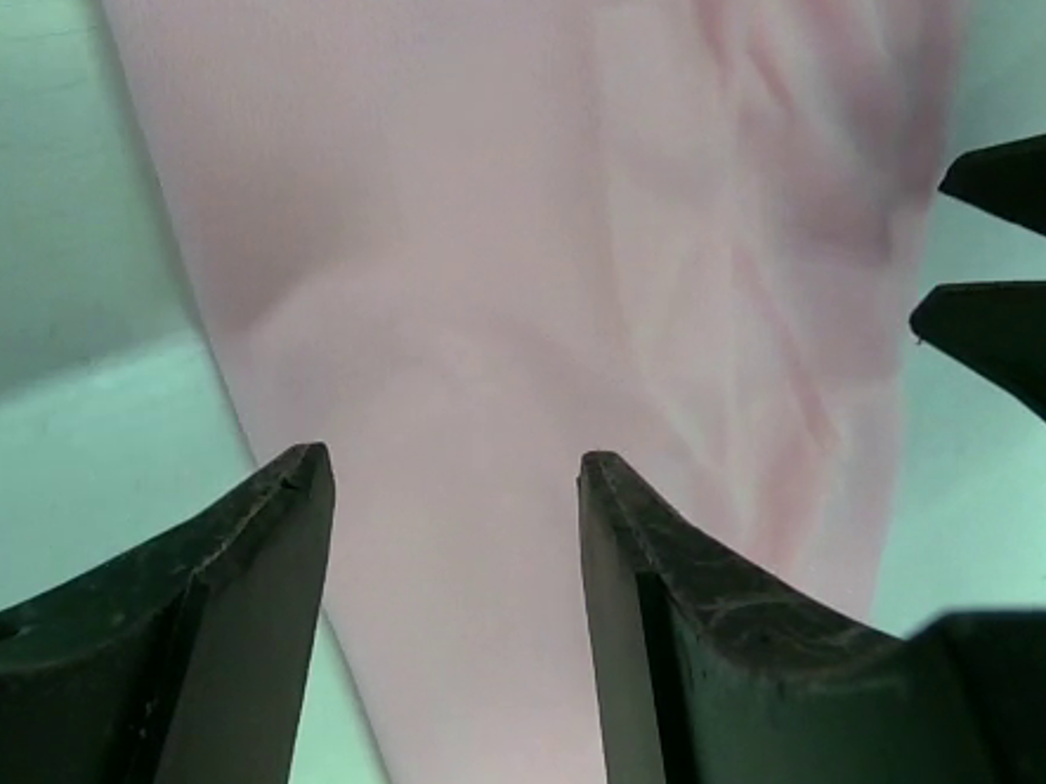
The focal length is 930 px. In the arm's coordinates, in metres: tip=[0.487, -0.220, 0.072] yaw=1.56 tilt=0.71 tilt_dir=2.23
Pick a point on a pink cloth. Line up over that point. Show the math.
Pink cloth: at (541, 95)
Where the gripper would land: (331, 364)
Error right in the image ≈ 0.047 m
Error up in the image ≈ 0.048 m
Image right, in the arm's axes = (cos(yaw), sin(yaw)) = (cos(1.56), sin(1.56)) = (0.011, 1.000)
Image up, in the arm's axes = (-sin(yaw), cos(yaw)) = (-1.000, 0.011)
Move = error right · image right + error up · image up = 0.047 · (0.011, 1.000) + 0.048 · (-1.000, 0.011) = (-0.047, 0.048) m
Target = tip + move = (0.487, -0.220) + (-0.047, 0.048) = (0.440, -0.172) m
Distance to move = √((-0.047)² + 0.048²) = 0.067 m
Lined up before the move (within 0.02 m)? 0.067 ≥ 0.02, so no
